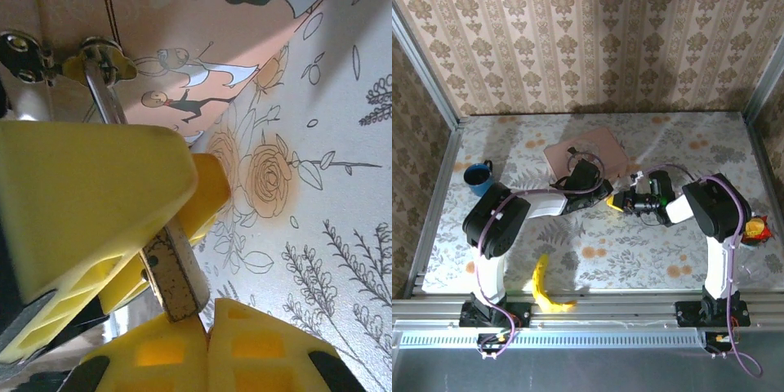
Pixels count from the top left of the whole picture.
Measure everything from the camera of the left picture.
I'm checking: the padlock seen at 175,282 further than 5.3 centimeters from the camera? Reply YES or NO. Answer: YES
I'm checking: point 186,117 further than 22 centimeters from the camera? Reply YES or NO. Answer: NO
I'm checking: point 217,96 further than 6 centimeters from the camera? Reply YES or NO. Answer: YES
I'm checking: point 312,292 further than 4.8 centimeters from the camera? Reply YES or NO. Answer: YES
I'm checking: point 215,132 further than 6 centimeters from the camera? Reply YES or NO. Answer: YES
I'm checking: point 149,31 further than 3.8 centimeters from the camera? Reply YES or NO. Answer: YES
